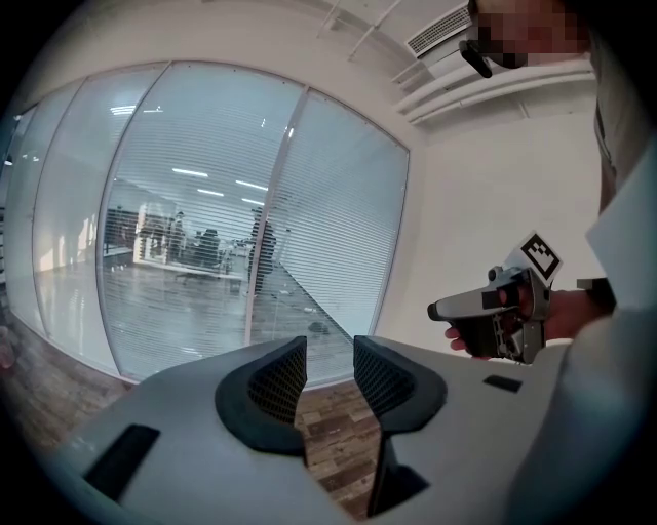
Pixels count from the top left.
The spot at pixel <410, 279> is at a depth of 147.6 centimeters.
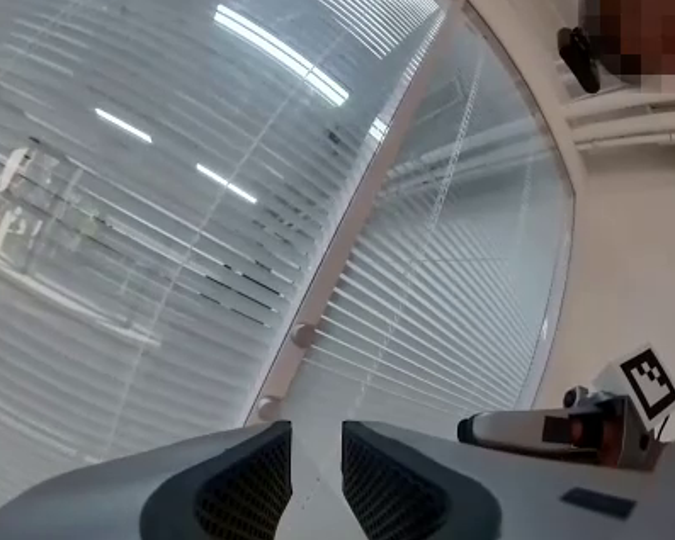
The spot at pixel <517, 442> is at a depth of 13.6 centimeters.
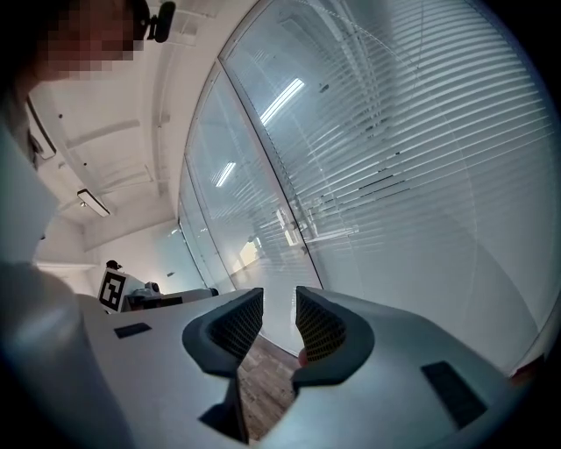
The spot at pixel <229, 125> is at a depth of 62.4 centimeters.
